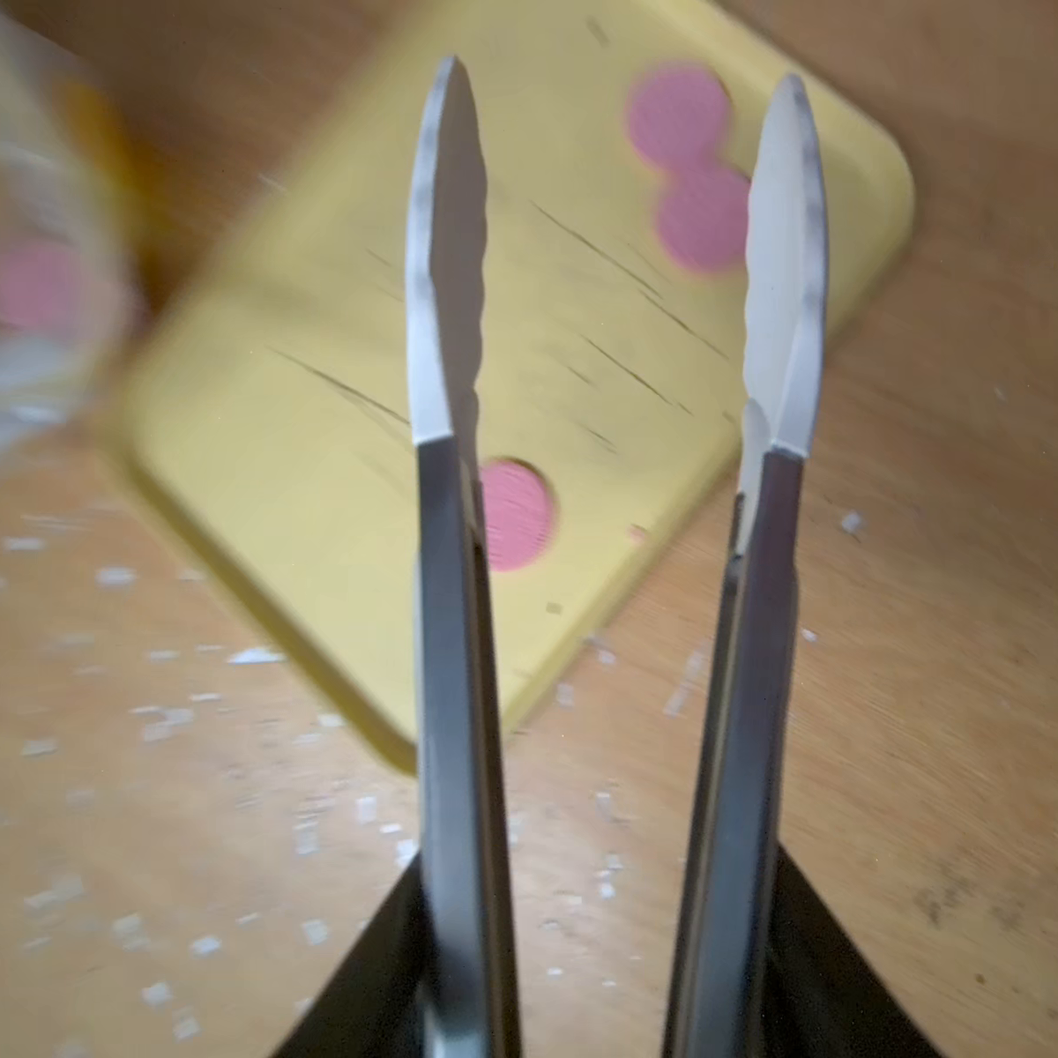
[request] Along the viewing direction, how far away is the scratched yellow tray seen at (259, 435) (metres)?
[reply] 0.255 metres
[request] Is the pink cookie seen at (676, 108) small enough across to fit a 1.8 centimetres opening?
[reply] no
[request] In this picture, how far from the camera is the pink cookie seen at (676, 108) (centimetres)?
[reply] 24.6 centimetres
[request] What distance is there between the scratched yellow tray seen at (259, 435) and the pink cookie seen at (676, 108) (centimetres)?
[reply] 21.8 centimetres
